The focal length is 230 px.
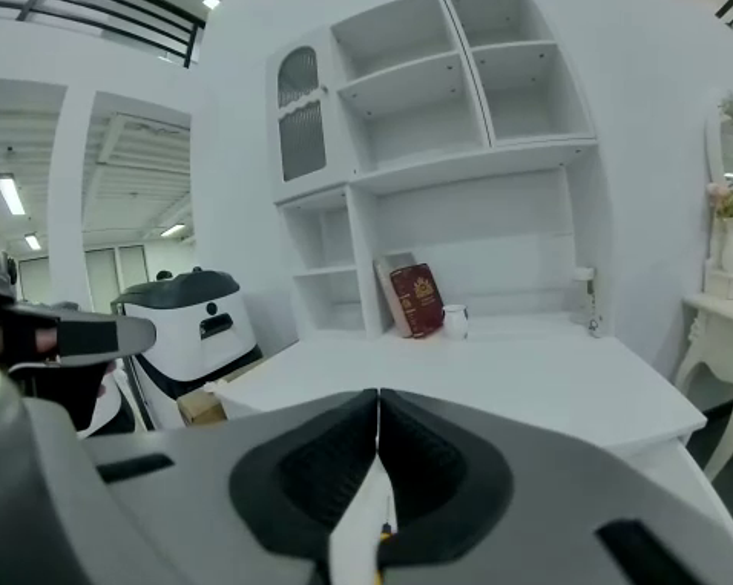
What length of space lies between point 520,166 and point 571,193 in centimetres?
21.3

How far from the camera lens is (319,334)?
0.91 metres

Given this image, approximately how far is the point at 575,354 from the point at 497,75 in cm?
86.2

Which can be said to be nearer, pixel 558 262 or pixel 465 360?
pixel 465 360

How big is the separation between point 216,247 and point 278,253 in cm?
61.8

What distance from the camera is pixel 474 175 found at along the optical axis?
678 mm

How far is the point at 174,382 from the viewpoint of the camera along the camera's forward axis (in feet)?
2.46

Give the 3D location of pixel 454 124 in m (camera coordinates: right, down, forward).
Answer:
(0.317, -0.607, 0.682)

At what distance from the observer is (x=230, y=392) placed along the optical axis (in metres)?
0.54

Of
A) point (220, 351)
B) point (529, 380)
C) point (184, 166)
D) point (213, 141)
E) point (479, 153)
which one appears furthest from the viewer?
point (184, 166)

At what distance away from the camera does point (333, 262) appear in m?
1.01

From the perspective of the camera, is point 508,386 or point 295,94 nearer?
point 508,386

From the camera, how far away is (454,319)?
64.3cm

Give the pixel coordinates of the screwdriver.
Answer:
(384,536)

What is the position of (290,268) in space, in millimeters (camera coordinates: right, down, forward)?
(-274, -83, 813)

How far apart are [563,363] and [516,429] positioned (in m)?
0.54

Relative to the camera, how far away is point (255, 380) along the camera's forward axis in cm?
59.5

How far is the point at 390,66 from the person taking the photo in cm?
70.0
